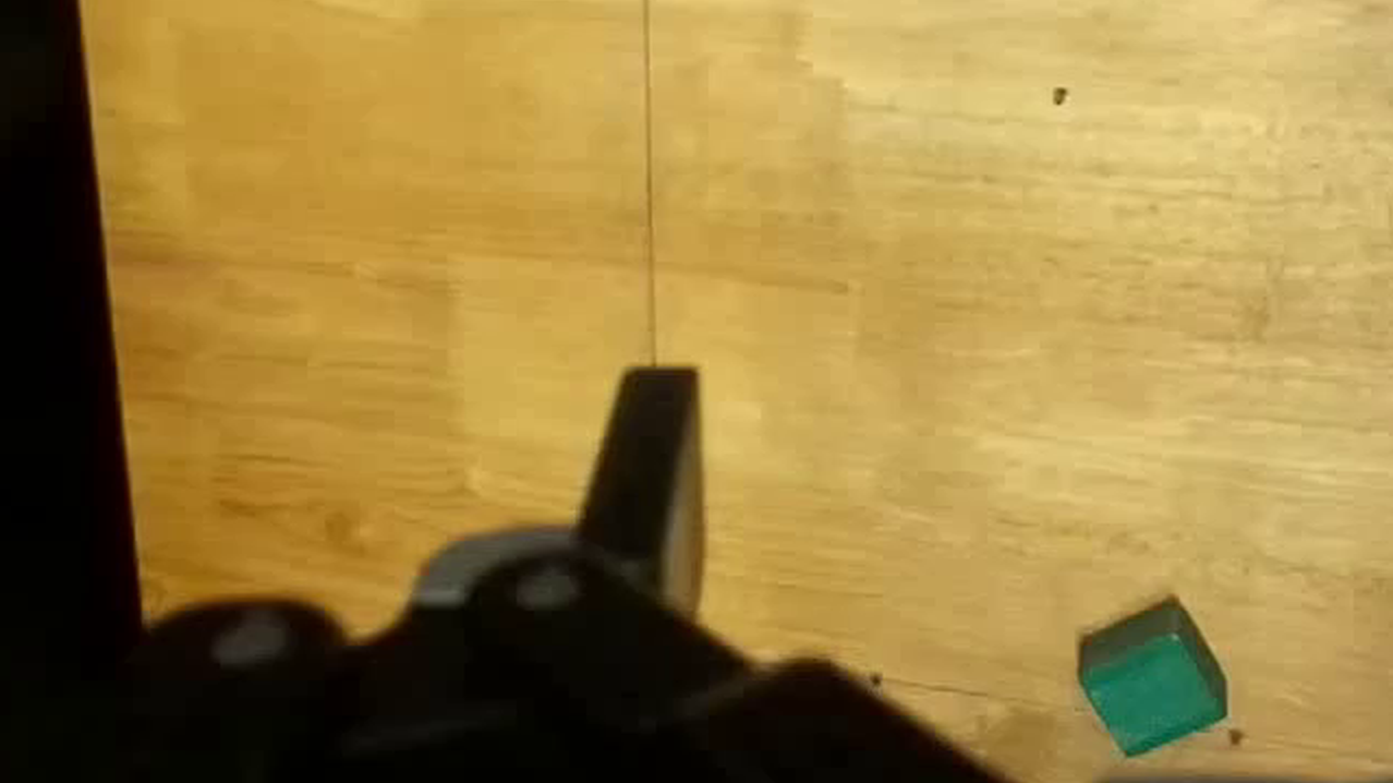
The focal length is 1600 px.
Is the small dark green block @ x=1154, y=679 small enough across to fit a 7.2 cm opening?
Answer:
yes
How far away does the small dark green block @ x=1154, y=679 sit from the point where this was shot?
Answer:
about 62.9 cm
